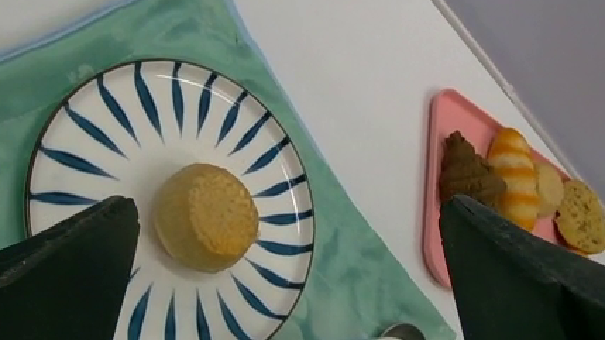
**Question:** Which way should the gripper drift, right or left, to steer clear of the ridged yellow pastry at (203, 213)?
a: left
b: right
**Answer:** b

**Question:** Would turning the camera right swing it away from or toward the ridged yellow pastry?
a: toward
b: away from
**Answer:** b

